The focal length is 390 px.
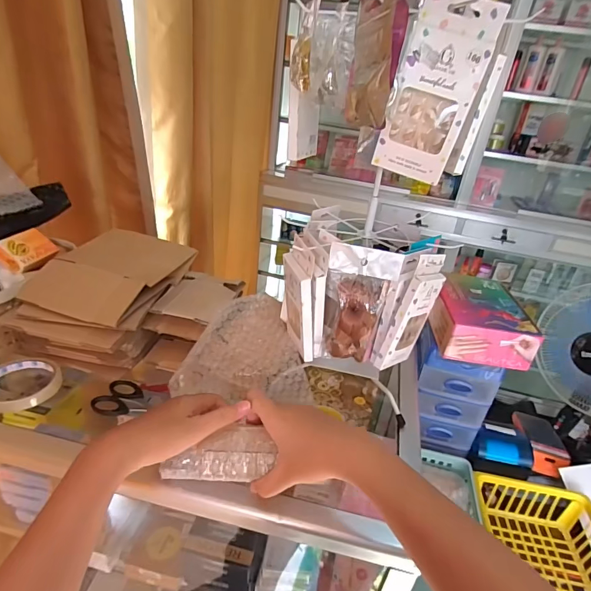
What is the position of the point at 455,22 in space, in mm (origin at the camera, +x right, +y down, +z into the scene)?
(132, -225, 333)

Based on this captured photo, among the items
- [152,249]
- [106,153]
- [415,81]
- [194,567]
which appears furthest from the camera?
[106,153]

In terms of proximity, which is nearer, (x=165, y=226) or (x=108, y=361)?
(x=108, y=361)

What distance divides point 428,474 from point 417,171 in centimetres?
53.4

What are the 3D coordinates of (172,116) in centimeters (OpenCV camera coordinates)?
(-34.4, -50.1, 115.3)

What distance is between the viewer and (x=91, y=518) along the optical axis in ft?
1.005

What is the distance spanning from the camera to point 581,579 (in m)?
0.576

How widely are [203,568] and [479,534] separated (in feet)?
1.165

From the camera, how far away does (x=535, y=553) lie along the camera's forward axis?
61.1 cm

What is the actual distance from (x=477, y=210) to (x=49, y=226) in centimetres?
166.6

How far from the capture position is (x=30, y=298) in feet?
1.739

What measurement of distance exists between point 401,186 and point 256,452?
1.748 metres

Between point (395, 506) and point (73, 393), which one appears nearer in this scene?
point (395, 506)

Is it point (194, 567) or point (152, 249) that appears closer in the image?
point (194, 567)

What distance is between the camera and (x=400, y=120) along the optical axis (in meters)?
0.379

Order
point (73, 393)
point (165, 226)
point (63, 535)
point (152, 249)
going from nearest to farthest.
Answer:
point (63, 535) < point (152, 249) < point (73, 393) < point (165, 226)

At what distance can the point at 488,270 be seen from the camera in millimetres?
1828

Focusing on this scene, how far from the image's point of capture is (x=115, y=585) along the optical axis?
66.9cm

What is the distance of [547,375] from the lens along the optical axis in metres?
1.272

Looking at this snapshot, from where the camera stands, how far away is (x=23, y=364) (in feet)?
1.776

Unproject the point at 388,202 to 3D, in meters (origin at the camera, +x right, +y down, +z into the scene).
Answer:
(0.422, -0.416, 1.793)

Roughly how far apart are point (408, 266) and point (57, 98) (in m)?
0.795

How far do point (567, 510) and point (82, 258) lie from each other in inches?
34.81
